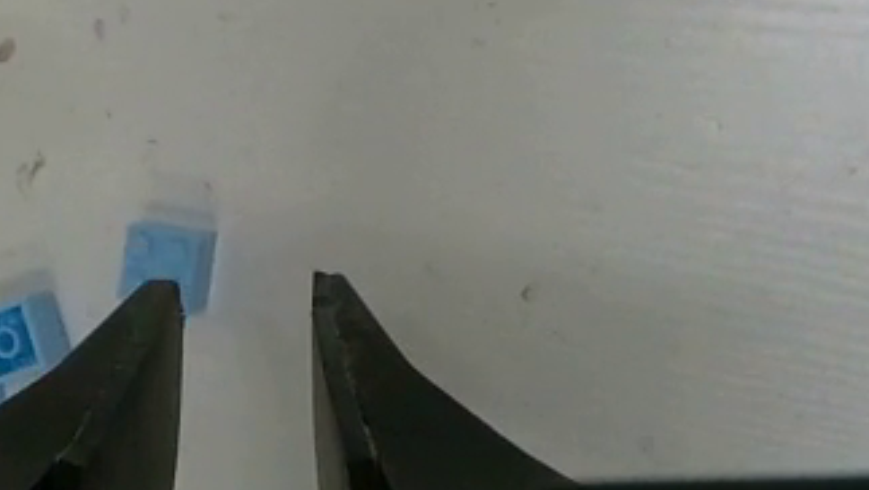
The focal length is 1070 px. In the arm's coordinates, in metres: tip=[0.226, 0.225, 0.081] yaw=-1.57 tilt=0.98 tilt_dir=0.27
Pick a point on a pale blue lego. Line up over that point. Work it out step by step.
Pale blue lego: pixel (165, 251)
Where the gripper would land: (374, 278)
Gap right in the image ~ -0.040 m
Gap up in the image ~ 0.006 m
Image right, in the arm's axes = (cos(yaw), sin(yaw)) = (cos(-1.57), sin(-1.57)) = (0.001, -1.000)
Image up, in the arm's axes = (-sin(yaw), cos(yaw)) = (1.000, 0.001)
Move = gap right * image right + gap up * image up = -0.040 * (0.001, -1.000) + 0.006 * (1.000, 0.001) = (0.006, 0.040) m
Goal = tip + move = (0.226, 0.225) + (0.006, 0.040) = (0.232, 0.265) m
Length of the move = sqrt(0.006**2 + 0.040**2) = 0.040 m
Lined up before moving (within 0.02 m)? 0.040 >= 0.02, so no
